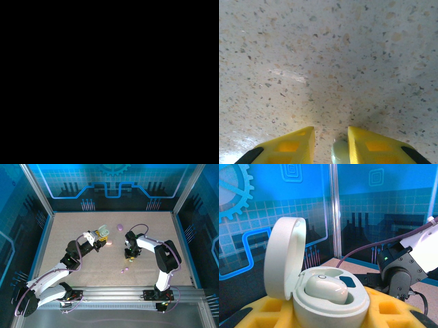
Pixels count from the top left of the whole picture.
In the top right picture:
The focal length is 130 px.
Q1. Distance from camera to the spot at (424, 51): does it exceed 2.8 centimeters?
[a] Yes
[b] No
A1. [a] Yes

Q2. how far away is the mint green earbud at (339, 152) from the camera in this shot
[a] 4 centimeters
[b] 20 centimeters
[c] 9 centimeters
A2. [c] 9 centimeters

Q3. Guess how far the spot at (337, 30) is from the lens.
[a] 1 centimeter
[b] 3 centimeters
[c] 2 centimeters
[d] 7 centimeters
A3. [d] 7 centimeters

Q4. The spot at (385, 74) is less than 10 centimeters from camera, true?
[a] No
[b] Yes
A4. [b] Yes

Q5. In three-dimensional space, how far apart are the mint green earbud at (339, 152) and the spot at (424, 51)?
[a] 5 centimeters
[b] 8 centimeters
A5. [b] 8 centimeters

Q6. Guess how far the spot at (259, 113) is from the lens.
[a] 21 centimeters
[b] 42 centimeters
[c] 11 centimeters
A6. [c] 11 centimeters

